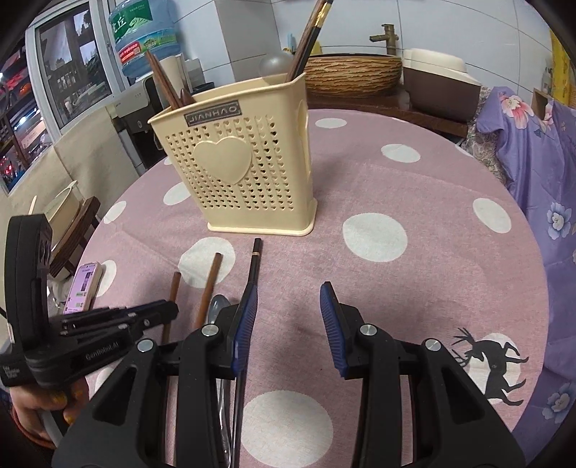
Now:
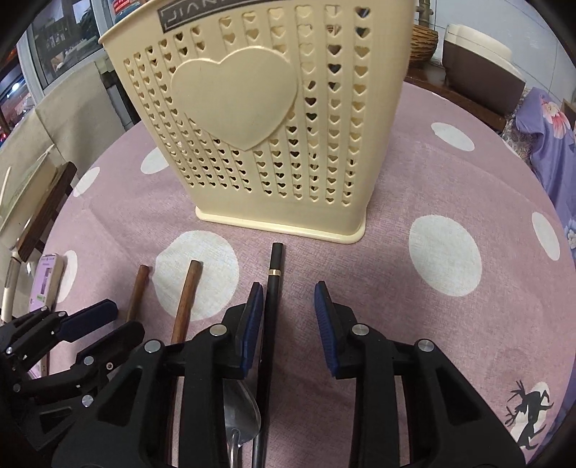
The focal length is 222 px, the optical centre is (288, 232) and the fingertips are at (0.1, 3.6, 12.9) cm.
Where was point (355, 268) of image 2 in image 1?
[305, 248]
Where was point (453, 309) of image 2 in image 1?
[378, 270]
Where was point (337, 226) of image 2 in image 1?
[293, 226]
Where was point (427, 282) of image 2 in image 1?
[356, 254]
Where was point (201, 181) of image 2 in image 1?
[211, 204]
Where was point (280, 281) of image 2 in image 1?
[258, 258]
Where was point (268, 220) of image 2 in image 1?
[251, 226]
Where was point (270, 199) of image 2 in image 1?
[251, 211]
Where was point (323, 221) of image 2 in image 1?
[284, 223]
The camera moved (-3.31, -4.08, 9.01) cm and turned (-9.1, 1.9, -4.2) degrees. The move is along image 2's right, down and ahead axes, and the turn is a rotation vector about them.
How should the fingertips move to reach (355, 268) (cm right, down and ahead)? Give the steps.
Same point in image 1: (305, 248)
Lens distortion: small
Without the rotation = (305, 248) rotated by (9.1, -1.9, 4.2) degrees = (298, 214)
Disparity in x = 298 - 355 = -57 px
Pixels from centre = 298 - 288 = 10 px
Depth = (focal length * move right - pixels from centre * move ahead) / disparity = (222 * (-3.31) - 10 * 9.01) / (-57) = (-734.82 - 90.1) / (-57) = -824.92 / (-57) = 14.5 cm
Right of the camera: about 4.6 cm
Down from the camera: about 2.4 cm
Offset = (right, down, depth) - fingertips = (4.6, 2.4, 14.5) - (0.1, 3.6, 12.9) = (4.5, -1.2, 1.6) cm
Between the fingers? no
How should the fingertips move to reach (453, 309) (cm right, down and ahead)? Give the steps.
Same point in image 1: (378, 270)
Lens distortion: too large to triangulate
Depth by eye: about 11.0 cm
Right of the camera: about 10.8 cm
Down from the camera: about 5.0 cm
Offset = (right, down, depth) - fingertips = (10.8, 5.0, 11.0) - (0.1, 3.6, 12.9) = (10.7, 1.4, -1.9) cm
Between the fingers? no
